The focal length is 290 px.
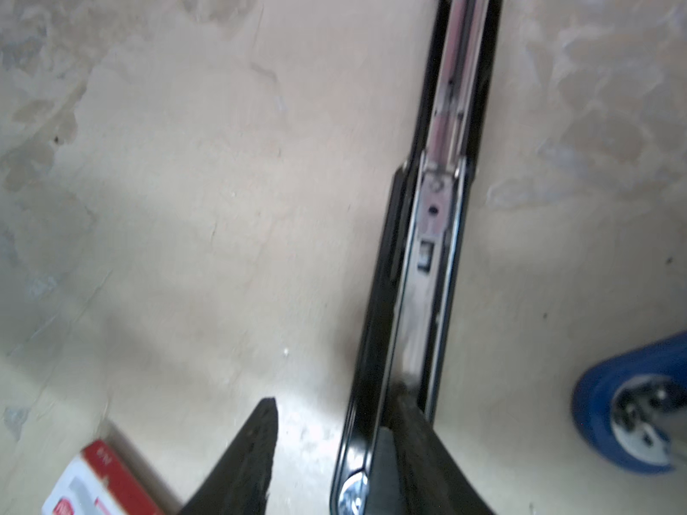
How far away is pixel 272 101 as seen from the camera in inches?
5.64

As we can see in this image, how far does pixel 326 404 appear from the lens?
132mm

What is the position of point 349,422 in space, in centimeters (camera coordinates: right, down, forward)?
(0.2, 6.5, 12.3)

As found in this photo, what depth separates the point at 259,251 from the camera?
5.51 inches

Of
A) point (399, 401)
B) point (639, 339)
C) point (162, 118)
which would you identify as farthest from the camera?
point (162, 118)

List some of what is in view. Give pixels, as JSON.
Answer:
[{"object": "opened black stapler", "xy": [431, 267]}]

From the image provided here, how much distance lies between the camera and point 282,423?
134 mm

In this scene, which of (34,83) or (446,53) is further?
(34,83)

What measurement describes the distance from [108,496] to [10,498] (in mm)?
80

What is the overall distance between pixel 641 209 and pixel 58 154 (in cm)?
28.8

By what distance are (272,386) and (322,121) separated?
0.395 ft

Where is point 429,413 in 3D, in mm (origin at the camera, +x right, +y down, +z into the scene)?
(34, 58, 116)

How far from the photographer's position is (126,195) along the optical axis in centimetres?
15.3

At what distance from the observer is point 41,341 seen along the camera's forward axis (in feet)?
0.509

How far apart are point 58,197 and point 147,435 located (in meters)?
0.132

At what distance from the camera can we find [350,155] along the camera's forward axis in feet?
0.447

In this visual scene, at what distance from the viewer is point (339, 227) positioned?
135 mm
